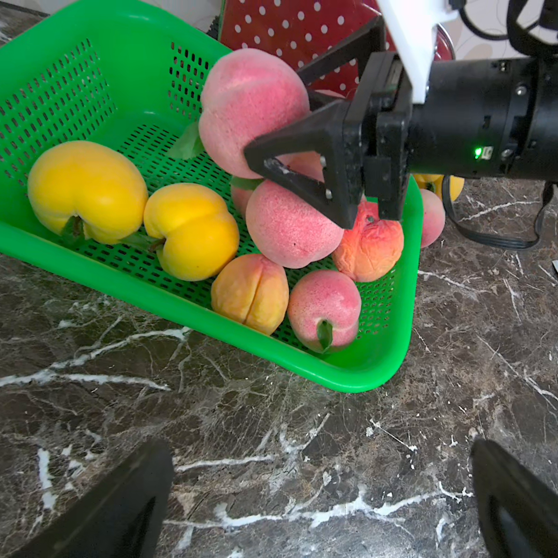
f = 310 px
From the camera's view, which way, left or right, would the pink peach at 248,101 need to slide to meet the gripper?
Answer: right
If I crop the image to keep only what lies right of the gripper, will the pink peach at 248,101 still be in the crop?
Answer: no
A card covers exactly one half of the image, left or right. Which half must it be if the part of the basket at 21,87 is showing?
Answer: right
